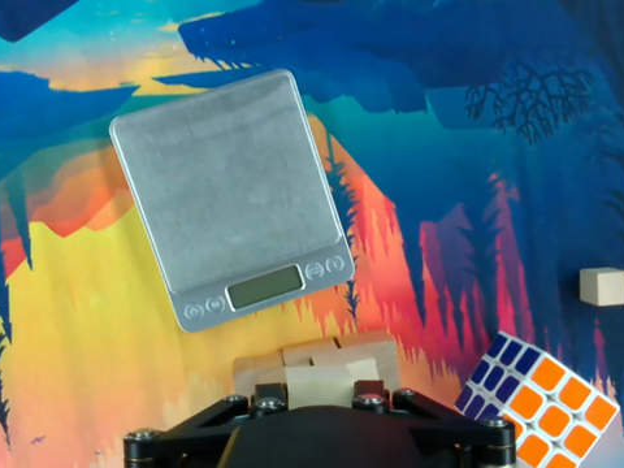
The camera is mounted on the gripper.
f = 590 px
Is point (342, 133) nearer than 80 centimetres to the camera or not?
yes

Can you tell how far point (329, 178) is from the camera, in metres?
0.349

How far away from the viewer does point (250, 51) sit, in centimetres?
34.0

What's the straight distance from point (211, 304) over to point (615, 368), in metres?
0.257

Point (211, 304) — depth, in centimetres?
33.6

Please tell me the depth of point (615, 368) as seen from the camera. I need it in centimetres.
37.0

